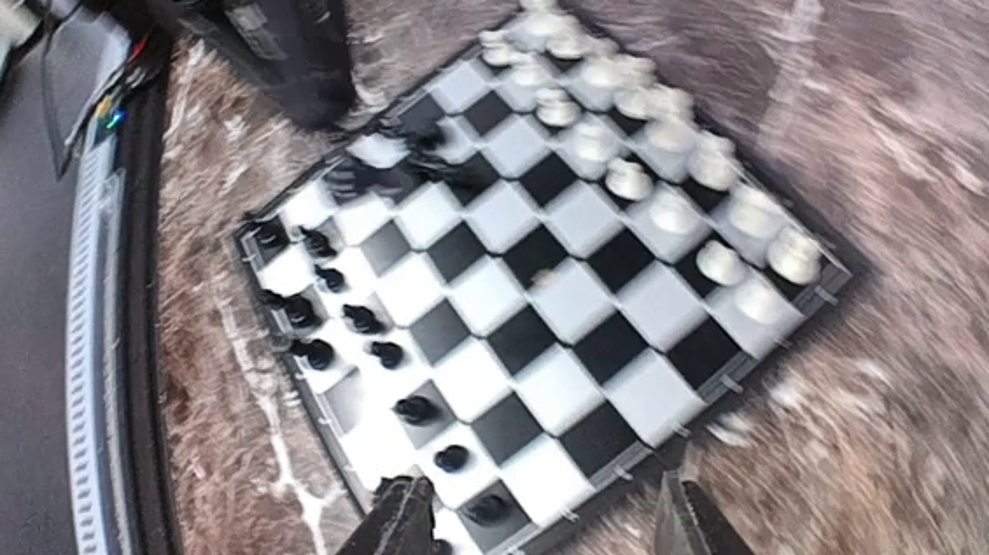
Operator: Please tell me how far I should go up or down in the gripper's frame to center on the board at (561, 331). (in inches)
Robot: Down by 3.7 in
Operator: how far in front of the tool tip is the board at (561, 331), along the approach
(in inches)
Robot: 6.9 in
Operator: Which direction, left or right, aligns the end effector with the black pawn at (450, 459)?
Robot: Left
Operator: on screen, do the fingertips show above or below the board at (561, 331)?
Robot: Below
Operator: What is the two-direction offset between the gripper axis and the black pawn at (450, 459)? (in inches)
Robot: Left by 1.8 in, then down by 5.6 in
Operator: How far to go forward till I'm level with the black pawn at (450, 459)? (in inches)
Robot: 5.1 in
